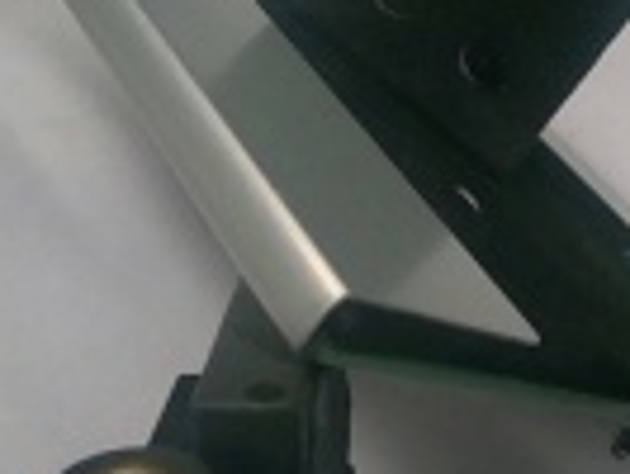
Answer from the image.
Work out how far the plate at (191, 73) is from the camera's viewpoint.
Approximately 96 millimeters
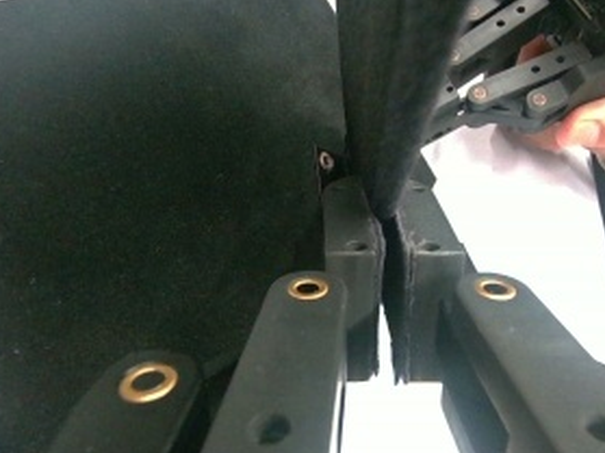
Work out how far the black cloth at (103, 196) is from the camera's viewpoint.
Approximately 140 millimeters
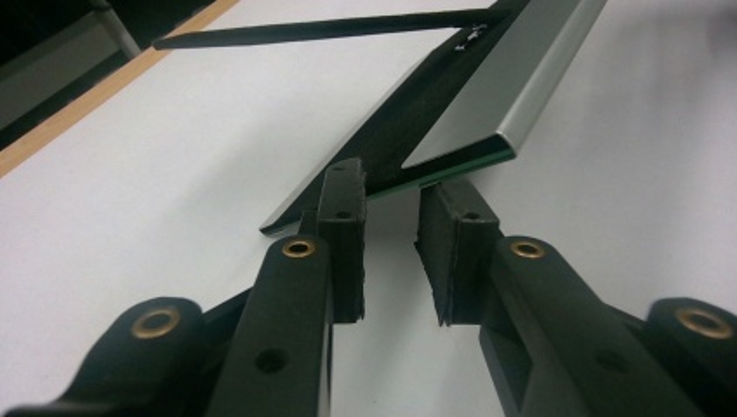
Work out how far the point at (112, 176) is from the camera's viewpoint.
Approximately 266 millimeters
